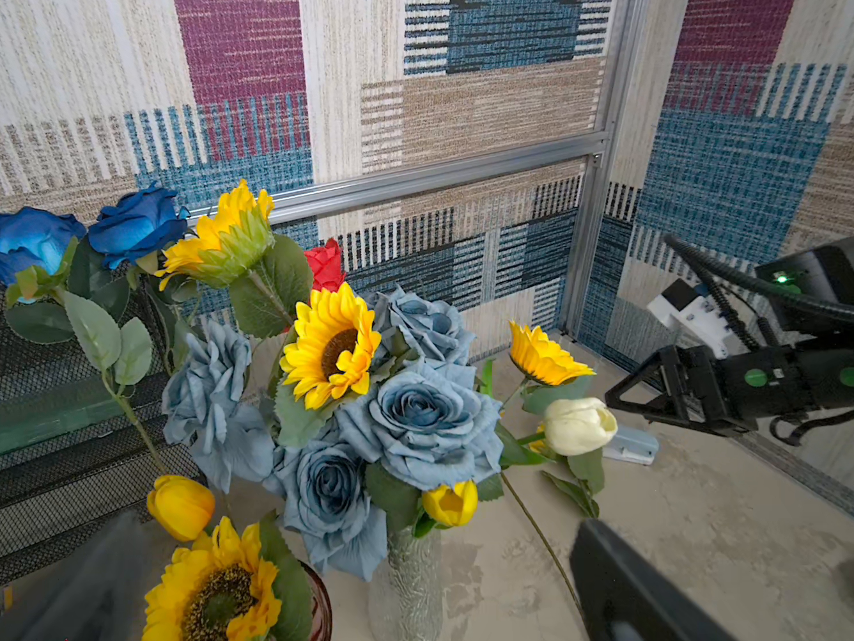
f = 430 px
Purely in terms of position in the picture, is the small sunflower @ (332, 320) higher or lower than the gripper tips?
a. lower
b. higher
b. higher
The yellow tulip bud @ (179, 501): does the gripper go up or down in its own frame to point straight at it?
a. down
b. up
a. down
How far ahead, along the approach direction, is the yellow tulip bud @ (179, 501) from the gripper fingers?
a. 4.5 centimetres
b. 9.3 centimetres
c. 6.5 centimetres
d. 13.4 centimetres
d. 13.4 centimetres
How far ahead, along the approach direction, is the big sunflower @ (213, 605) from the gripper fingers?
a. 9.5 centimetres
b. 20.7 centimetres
a. 9.5 centimetres
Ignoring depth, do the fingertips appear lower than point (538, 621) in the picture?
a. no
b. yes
a. no
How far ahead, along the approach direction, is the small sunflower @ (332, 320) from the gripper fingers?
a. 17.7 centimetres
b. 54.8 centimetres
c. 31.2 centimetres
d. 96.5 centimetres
a. 17.7 centimetres
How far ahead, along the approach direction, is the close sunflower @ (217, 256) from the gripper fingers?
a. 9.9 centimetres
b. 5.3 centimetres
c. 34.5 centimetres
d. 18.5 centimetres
d. 18.5 centimetres
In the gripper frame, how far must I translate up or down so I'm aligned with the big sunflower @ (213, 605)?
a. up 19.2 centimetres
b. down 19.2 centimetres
b. down 19.2 centimetres
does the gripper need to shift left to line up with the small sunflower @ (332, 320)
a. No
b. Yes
b. Yes
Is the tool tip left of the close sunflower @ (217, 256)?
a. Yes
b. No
b. No
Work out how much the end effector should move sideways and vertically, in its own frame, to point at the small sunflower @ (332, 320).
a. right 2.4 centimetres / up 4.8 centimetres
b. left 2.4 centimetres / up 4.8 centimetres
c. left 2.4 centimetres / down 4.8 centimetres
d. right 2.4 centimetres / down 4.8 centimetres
c. left 2.4 centimetres / down 4.8 centimetres
